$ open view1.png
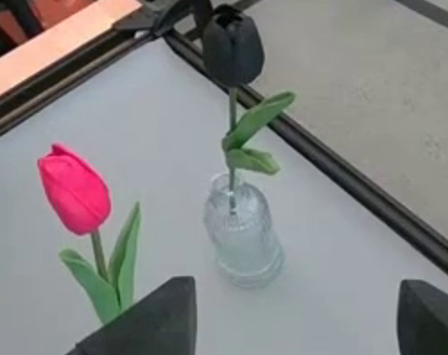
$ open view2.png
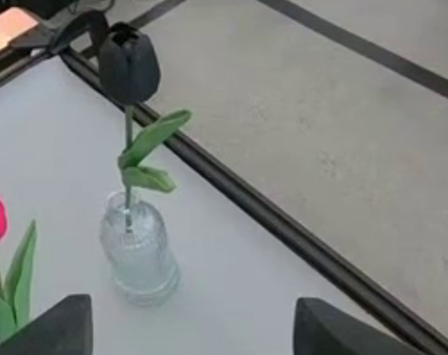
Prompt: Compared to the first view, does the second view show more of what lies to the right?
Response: yes

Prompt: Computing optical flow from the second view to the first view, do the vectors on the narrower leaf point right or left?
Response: right

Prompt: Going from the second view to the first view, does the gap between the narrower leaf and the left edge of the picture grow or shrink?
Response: grow

